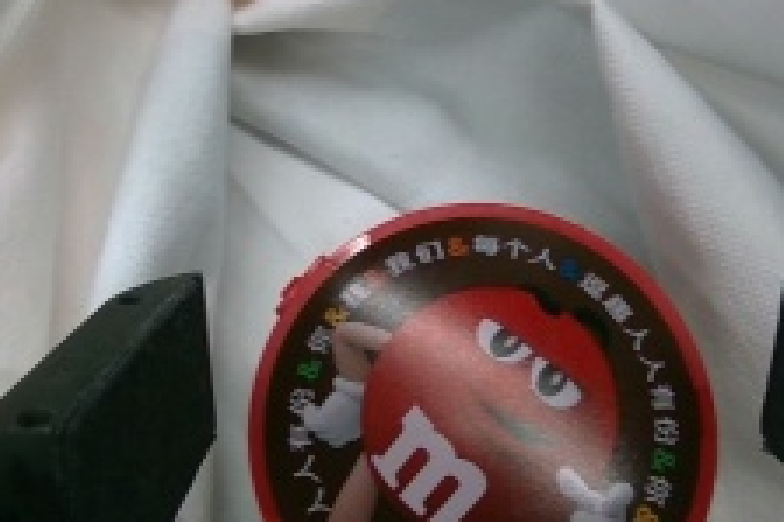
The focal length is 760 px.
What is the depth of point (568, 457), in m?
0.099
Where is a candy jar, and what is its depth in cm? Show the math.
Pixel: (484, 439)
Edge pixels: (253, 439), (715, 439)
Size in the image = 715 − 253 = 462 px
True size ≈ 6.2 cm
Depth = focal length × true size ÷ size in the image = 760 × 6.2 ÷ 462 = 10.2 cm
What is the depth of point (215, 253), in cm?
16.8
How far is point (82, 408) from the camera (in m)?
0.066
